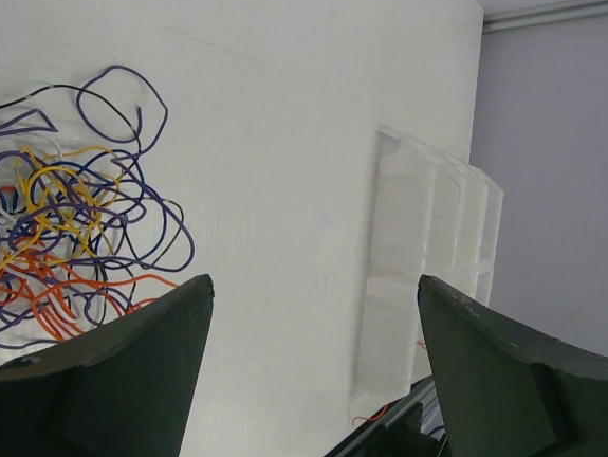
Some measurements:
[request] Camera distance of point (530,99)? Answer in a sentence.
[reply] Along the camera's viewing axis, point (530,99) is 80.5 centimetres out.
[request] How much farther off is point (524,140) than point (523,410)? Answer in a sentence.
[reply] The camera's distance to point (524,140) is greater than its distance to point (523,410) by 74.4 centimetres.
[request] Please give distance of point (93,153) from point (524,140). Answer in a sentence.
[reply] Between point (93,153) and point (524,140), the distance is 81.1 centimetres.
